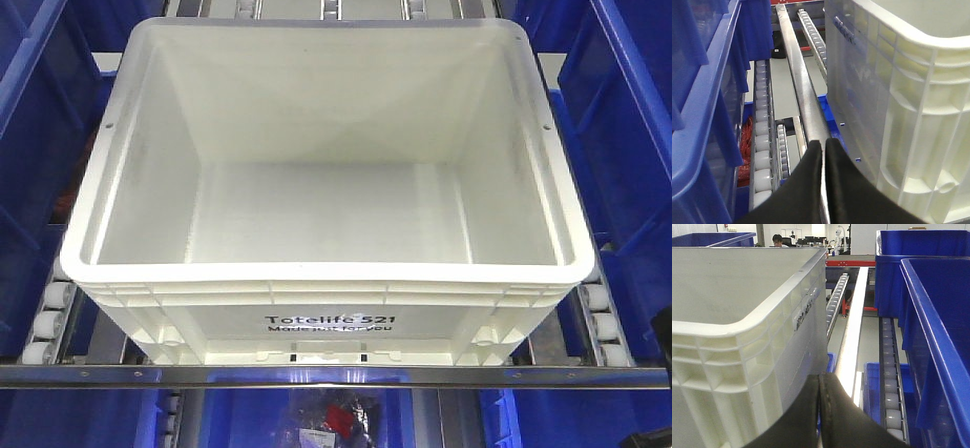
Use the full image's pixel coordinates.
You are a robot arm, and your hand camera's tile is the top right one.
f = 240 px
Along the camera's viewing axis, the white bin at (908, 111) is 0.195 meters out.
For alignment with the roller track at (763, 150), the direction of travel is left.
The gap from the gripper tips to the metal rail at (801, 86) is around 0.317 meters.
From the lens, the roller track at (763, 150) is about 0.387 meters away.
